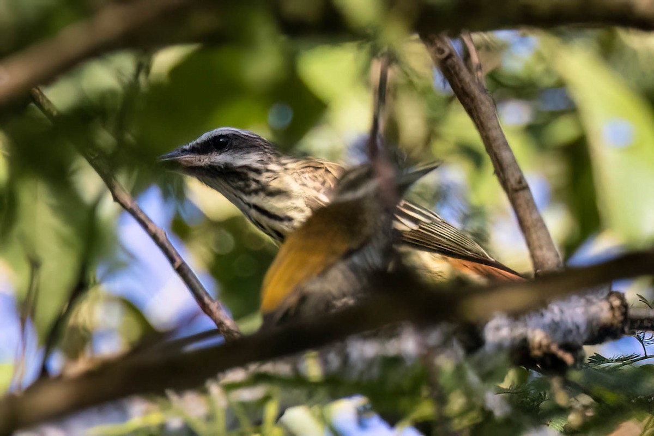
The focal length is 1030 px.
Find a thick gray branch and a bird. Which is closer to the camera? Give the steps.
Thick gray branch: pixel (496, 150), depth: about 41.5 cm
Bird: pixel (308, 192), depth: about 52.8 cm
Comparison: 41.5 < 52.8
Closer: thick gray branch
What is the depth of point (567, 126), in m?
0.593
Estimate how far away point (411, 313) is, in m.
0.252
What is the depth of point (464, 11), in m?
0.315
